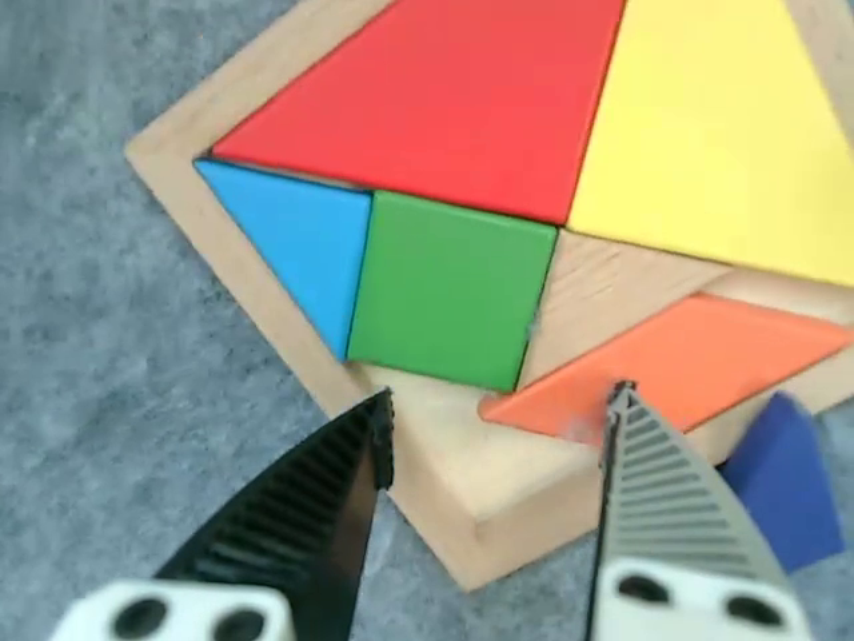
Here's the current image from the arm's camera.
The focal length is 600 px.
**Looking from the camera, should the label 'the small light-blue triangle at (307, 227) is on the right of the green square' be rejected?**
yes

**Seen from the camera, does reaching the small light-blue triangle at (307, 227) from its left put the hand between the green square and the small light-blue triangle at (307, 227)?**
no

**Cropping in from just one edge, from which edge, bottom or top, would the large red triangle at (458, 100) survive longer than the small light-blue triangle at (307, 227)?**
bottom

